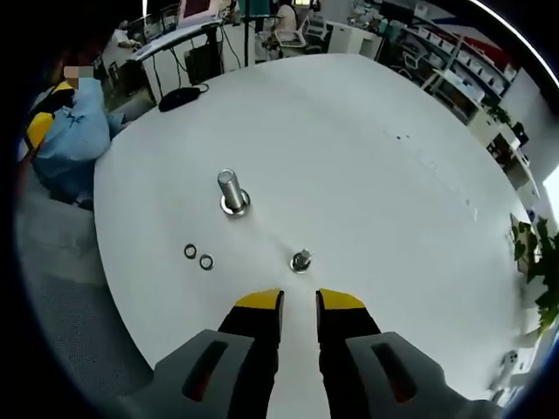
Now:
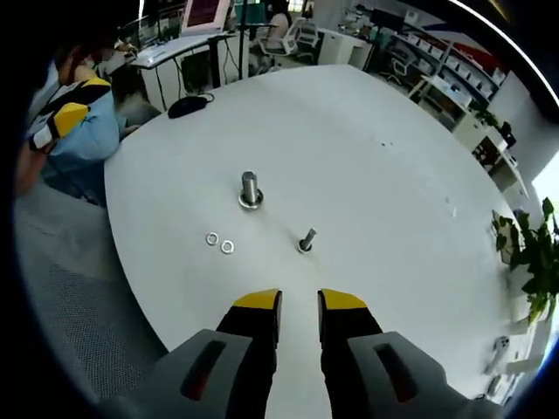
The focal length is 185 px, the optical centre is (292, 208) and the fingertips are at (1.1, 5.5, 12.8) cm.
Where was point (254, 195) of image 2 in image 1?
[238, 200]
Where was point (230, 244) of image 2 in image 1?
[210, 258]
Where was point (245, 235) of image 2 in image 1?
[228, 247]
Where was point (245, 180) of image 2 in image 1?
[223, 181]
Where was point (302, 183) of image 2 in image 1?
[301, 183]
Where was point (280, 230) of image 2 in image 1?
[271, 240]
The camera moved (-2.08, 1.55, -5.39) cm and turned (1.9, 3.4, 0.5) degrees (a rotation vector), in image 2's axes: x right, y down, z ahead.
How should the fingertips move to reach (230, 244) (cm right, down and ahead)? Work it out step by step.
In image 1: (210, 258)
Lens distortion: too large to triangulate
Estimated depth ≈ 24.2 cm
Right of the camera ≈ -8.6 cm
Down from the camera ≈ 5.1 cm
From the fingertips = (right, down, depth) - fingertips = (-8.6, 5.1, 24.2) - (1.1, 5.5, 12.8) = (-9.7, -0.4, 11.4) cm
Between the fingers? no
